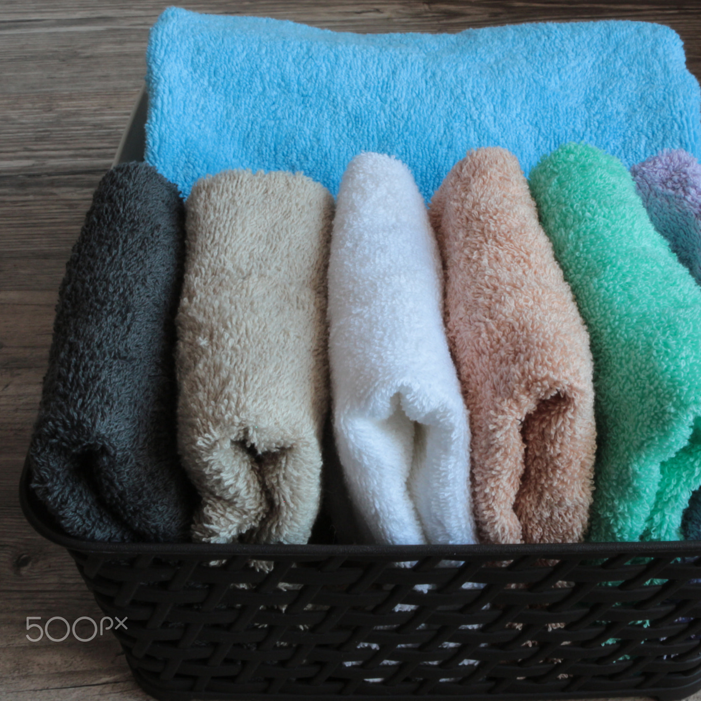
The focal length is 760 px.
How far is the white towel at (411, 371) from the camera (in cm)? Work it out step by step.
Edges: (385, 155), (407, 543)
Physical size ≈ 19.2 cm
Size in pixels = sqrt((407 - 385)^2 + (543 - 155)^2) = 389 px
Distance from the camera = focal length * physical size / size in pixels = 760 * 19.2 / 389 = 37.5 cm
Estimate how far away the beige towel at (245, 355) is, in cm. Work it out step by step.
Edges: (257, 172), (247, 541)
Physical size ≈ 18.3 cm
Size in pixels = sqrt((257 - 247)^2 + (541 - 172)^2) = 369 px
Distance from the camera = focal length * physical size / size in pixels = 760 * 18.3 / 369 = 37.7 cm
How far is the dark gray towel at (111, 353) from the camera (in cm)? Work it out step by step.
Edges: (108, 170), (123, 541)
Physical size ≈ 18.1 cm
Size in pixels = sqrt((123 - 108)^2 + (541 - 170)^2) = 371 px
Distance from the camera = focal length * physical size / size in pixels = 760 * 18.1 / 371 = 37.1 cm
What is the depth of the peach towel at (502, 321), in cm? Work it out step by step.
Edges: (490, 147), (549, 542)
Physical size ≈ 19.9 cm
Size in pixels = sqrt((549 - 490)^2 + (542 - 147)^2) = 399 px
Distance from the camera = focal length * physical size / size in pixels = 760 * 19.9 / 399 = 37.9 cm
